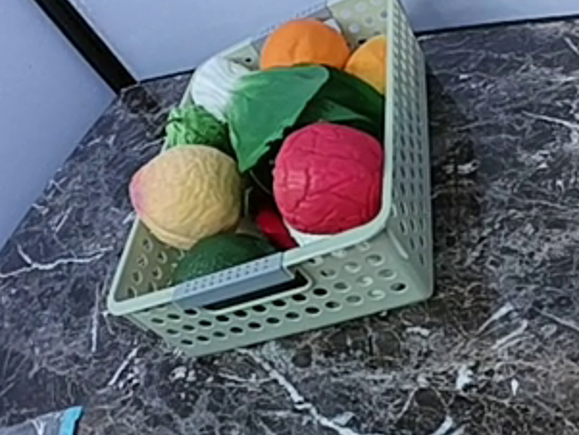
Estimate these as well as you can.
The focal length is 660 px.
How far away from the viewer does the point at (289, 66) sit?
roughly 0.471 m

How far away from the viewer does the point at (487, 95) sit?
roughly 0.488 m

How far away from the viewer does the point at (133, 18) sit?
roughly 0.888 m

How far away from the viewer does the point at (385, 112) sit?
roughly 0.396 m

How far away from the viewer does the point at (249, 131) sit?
roughly 0.425 m

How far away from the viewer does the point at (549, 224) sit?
roughly 0.376 m

